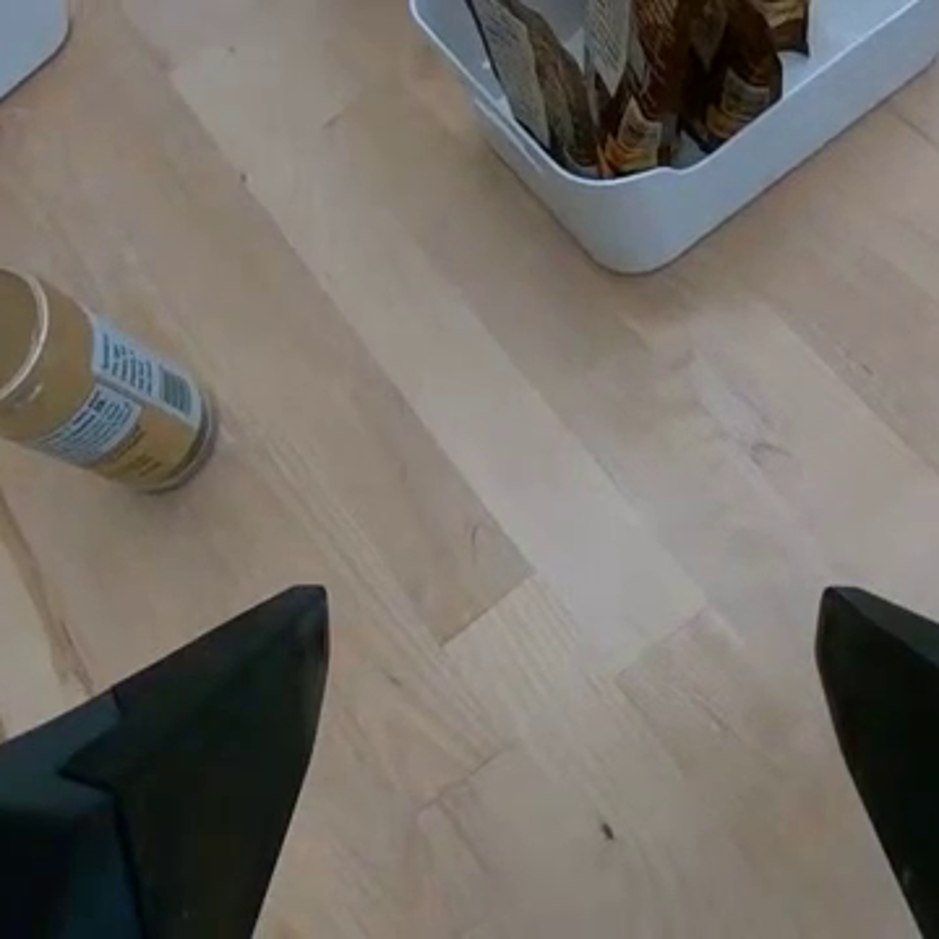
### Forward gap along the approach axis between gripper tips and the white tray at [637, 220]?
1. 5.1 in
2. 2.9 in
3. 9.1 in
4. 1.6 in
3

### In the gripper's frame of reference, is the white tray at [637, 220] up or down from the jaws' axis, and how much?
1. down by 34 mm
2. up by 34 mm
2

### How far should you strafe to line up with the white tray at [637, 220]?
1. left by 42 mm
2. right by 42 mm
2

